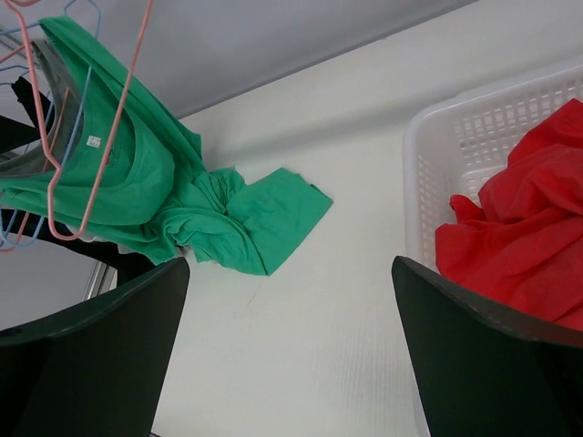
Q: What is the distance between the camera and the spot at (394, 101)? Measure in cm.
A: 57.1 centimeters
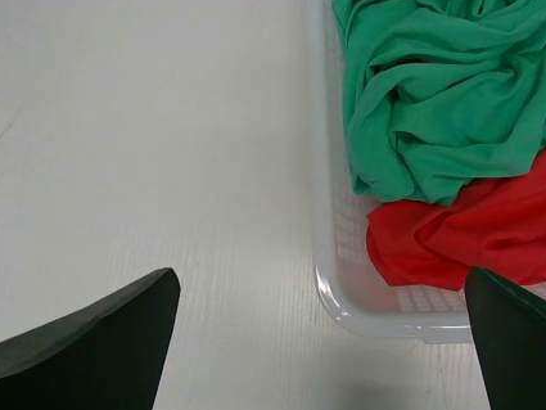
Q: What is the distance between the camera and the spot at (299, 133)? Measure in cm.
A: 43.4 centimeters
